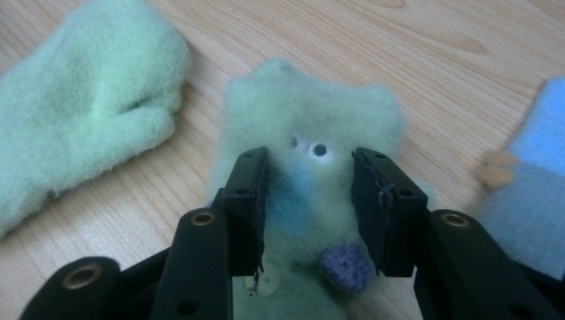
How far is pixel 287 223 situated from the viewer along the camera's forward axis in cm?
8.3

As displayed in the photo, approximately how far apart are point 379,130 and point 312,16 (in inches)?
3.93

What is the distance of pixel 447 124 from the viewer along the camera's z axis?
0.132 meters

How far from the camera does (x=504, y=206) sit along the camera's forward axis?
0.103m

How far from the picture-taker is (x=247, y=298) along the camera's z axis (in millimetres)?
79

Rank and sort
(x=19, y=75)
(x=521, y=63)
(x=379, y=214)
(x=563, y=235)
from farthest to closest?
(x=521, y=63)
(x=19, y=75)
(x=563, y=235)
(x=379, y=214)

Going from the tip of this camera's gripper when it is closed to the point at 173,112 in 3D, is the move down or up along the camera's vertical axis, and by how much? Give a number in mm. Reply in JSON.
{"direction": "up", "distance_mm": 27}

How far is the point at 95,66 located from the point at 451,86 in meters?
0.160

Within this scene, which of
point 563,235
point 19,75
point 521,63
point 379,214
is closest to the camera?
point 379,214

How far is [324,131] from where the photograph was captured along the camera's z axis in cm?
9.1

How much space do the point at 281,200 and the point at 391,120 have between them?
0.042 m

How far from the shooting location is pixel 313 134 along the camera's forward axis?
91 millimetres

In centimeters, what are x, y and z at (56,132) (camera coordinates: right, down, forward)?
(-8.4, -1.0, 10.7)

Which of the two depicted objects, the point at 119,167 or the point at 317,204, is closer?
the point at 317,204

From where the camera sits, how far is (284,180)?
86mm

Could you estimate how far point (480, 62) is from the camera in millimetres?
147

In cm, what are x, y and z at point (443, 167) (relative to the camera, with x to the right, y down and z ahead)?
(6.9, 0.3, 12.4)

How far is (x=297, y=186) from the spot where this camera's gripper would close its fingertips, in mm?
27

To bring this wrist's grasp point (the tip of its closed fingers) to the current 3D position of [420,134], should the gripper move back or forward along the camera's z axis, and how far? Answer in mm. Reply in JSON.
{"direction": "forward", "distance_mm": 18}

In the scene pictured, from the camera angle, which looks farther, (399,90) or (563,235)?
(399,90)

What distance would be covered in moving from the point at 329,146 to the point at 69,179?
0.094 m

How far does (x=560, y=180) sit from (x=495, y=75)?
61mm

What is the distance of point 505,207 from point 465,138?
0.125 ft

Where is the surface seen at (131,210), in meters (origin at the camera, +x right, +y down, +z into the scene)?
(-0.061, 0.020, 0.117)

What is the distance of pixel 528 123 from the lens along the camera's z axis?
0.129 metres

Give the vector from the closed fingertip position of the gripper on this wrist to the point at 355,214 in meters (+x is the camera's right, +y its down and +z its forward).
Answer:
(0.013, 0.010, -0.026)

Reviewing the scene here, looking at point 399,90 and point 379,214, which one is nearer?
point 379,214
